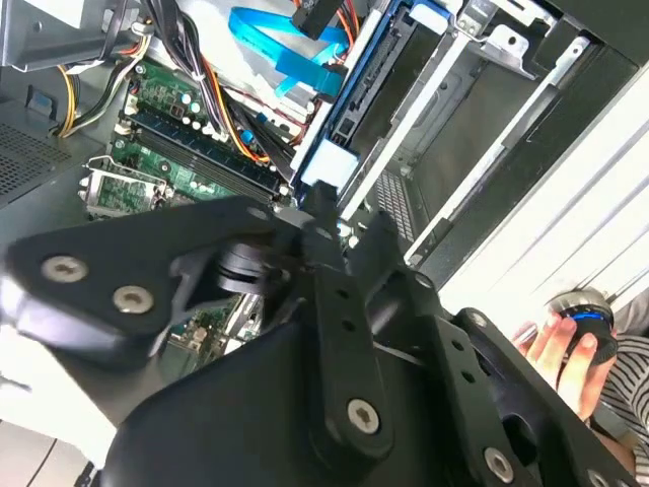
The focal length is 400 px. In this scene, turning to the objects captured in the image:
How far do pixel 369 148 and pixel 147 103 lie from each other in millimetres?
229

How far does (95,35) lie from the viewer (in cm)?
25.0

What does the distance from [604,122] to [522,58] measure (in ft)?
0.728

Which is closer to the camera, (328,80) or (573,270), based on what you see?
(328,80)

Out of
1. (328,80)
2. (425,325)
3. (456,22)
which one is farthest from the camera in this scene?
(456,22)

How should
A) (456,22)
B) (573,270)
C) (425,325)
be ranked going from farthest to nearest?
1. (573,270)
2. (456,22)
3. (425,325)

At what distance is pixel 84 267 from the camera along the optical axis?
7.1 centimetres

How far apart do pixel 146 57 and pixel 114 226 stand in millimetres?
303

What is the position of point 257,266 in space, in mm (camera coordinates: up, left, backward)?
(-7, 17, -106)

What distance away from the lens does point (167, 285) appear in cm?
7.7

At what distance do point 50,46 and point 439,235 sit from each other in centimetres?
23.5

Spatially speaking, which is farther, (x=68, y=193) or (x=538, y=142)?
(x=68, y=193)

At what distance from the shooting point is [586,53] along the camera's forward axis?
0.163 meters

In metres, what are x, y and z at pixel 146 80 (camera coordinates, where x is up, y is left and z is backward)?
(0.133, 0.147, -0.331)

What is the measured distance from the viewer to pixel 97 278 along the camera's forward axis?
7.1 cm

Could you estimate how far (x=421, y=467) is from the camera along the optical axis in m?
0.070

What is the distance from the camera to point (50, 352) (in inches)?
2.54

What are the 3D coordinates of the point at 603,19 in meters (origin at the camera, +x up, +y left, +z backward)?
(0.085, -0.108, -0.152)

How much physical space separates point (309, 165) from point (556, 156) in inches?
4.61

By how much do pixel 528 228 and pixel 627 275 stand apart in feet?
0.401

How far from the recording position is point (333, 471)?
0.062 meters

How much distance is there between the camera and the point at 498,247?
40.6cm

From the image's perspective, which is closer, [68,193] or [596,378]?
[68,193]
